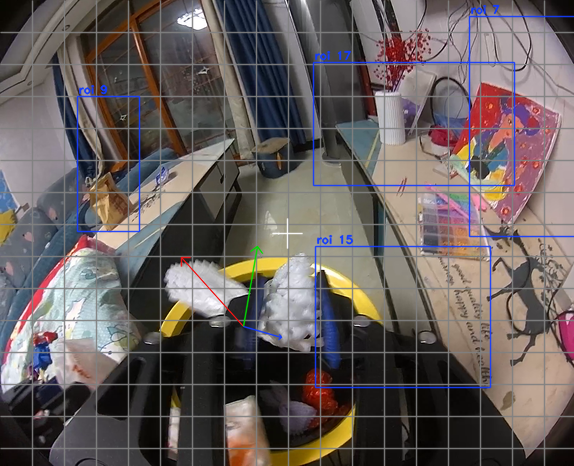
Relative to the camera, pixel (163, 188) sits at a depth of 3.4 ft.
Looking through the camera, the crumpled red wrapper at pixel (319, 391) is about 0.9 ft away.
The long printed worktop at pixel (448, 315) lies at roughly 0.8 ft from the camera.
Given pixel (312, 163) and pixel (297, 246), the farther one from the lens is pixel (312, 163).
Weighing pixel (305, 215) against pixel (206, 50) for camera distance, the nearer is pixel (305, 215).
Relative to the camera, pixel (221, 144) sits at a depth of 4.6 ft.
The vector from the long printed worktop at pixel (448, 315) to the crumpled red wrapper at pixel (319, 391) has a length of 0.8 ft.
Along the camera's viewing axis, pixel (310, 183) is 4.9 ft out.
